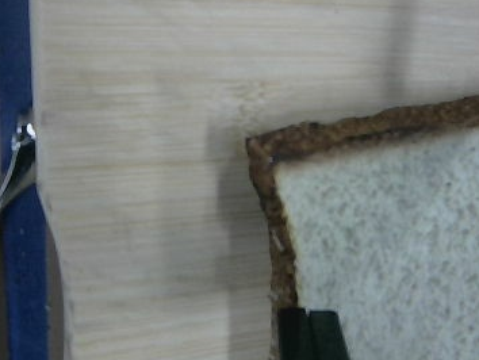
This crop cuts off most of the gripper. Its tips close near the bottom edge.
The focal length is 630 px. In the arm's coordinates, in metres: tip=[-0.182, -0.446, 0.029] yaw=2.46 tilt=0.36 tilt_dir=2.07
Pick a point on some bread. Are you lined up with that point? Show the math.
Bread: pixel (443, 223)
Where the gripper would land: (284, 315)
Gap right in the picture ≈ 0.040 m
Gap up in the picture ≈ 0.027 m
Picture right, in the arm's axes = (cos(yaw), sin(yaw)) = (cos(2.46), sin(2.46)) = (-0.777, 0.630)
Picture up, in the arm's axes = (-sin(yaw), cos(yaw)) = (-0.630, -0.777)
Move = gap right × picture right + gap up × picture up = 0.040 × (-0.777, 0.630) + 0.027 × (-0.630, -0.777) = (-0.048, 0.004) m
New position = tip + move = (-0.182, -0.446) + (-0.048, 0.004) = (-0.230, -0.442) m
Distance to move = √((-0.048)² + 0.004²) = 0.048 m
Lined up (within 0.02 m)? 0.048 ≥ 0.02, so no
